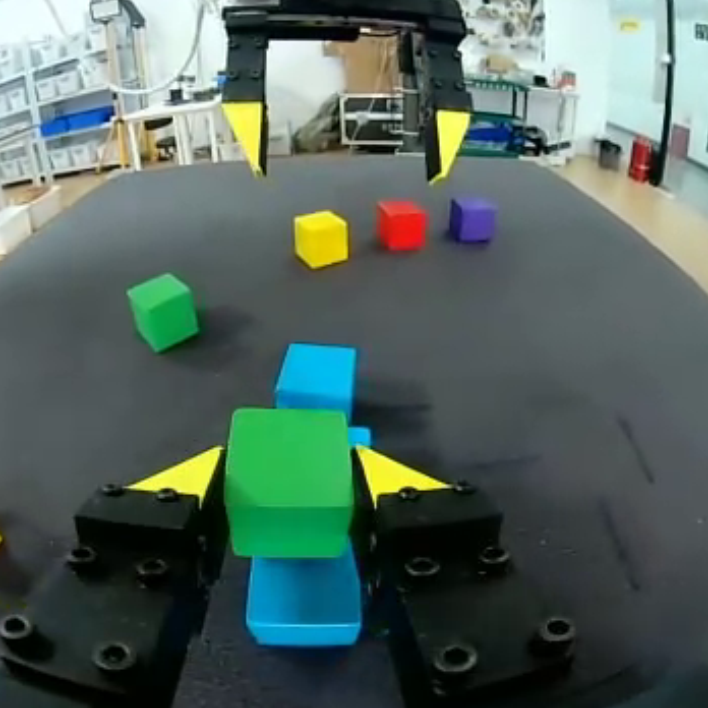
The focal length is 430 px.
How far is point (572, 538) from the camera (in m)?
0.120
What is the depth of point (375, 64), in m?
3.501
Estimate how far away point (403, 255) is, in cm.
32.6
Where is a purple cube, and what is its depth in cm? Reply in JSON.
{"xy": [475, 214], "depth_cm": 33.0}
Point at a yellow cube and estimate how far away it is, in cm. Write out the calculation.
Position in the image: (320, 230)
Edges: (296, 240), (346, 240)
Span in pixels = 346 - 296 = 50 px
Real span: about 3.7 cm
Distance = focal length * real span / span in pixels = 430 * 3.7 / 50 = 31.8 cm
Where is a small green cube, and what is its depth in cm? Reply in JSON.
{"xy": [287, 483], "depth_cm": 8.9}
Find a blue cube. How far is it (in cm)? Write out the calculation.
Position in the image: (316, 381)
Edges: (282, 372), (352, 383)
Span in pixels = sqrt((352 - 282)^2 + (383 - 372)^2) = 71 px
Real span: about 2.9 cm
Distance = focal length * real span / span in pixels = 430 * 2.9 / 71 = 17.6 cm
